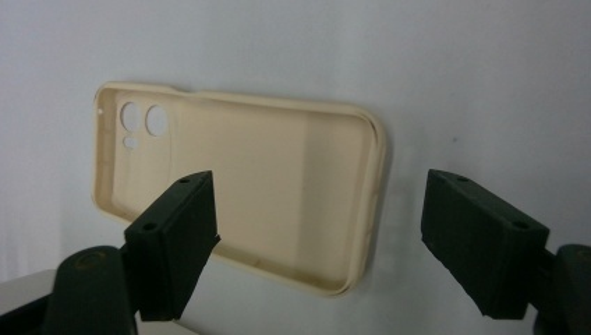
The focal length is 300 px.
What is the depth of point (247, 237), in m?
0.159
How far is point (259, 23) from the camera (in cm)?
14.6
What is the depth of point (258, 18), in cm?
14.6
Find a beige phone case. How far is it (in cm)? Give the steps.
Location: (237, 189)
Edge pixels: (227, 258), (243, 96)
Size in pixels = √((243 − 227)² + (258 − 96)²) = 163 px
True size ≈ 8.7 cm
Distance from the camera = focal length × true size / size in pixels = 300 × 8.7 / 163 = 16.0 cm
